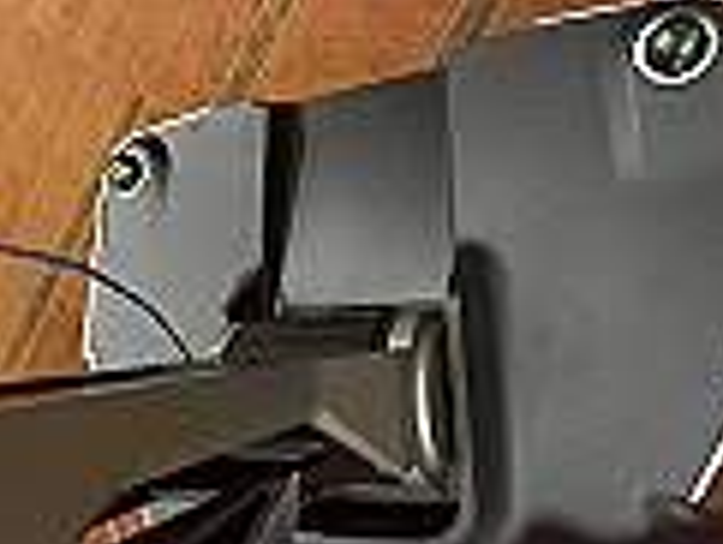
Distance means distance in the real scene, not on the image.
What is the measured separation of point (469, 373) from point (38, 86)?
1.066 meters

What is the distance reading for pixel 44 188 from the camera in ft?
3.457

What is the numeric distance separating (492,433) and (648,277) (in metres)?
0.158

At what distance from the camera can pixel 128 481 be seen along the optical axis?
6.91 inches

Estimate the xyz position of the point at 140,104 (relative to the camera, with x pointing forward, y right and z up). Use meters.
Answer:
(0.965, -0.384, 0.293)

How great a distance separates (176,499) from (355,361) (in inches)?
4.47

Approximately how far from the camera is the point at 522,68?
424 mm

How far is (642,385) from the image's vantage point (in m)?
0.365

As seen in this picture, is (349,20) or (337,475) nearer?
(337,475)

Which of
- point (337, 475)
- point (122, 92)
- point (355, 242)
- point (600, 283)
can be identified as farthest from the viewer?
point (122, 92)

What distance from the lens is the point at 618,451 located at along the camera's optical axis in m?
0.362

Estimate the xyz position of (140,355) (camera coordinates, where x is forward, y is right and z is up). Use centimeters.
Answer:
(56.7, -22.5, -8.6)

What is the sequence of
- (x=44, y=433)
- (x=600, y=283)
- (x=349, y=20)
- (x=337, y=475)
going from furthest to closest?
(x=349, y=20)
(x=600, y=283)
(x=337, y=475)
(x=44, y=433)

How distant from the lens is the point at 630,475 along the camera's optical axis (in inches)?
14.07

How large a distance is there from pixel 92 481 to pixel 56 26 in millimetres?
1157

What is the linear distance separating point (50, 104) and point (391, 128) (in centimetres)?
84.3

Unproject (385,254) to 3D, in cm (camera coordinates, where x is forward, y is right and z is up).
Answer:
(48.8, 2.2, 1.6)

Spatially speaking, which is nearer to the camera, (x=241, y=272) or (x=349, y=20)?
(x=241, y=272)

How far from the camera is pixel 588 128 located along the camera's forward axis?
15.77 inches

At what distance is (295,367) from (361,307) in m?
0.217

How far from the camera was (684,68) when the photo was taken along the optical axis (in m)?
0.373

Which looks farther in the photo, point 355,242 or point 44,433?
point 355,242

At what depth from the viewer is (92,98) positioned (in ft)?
3.326
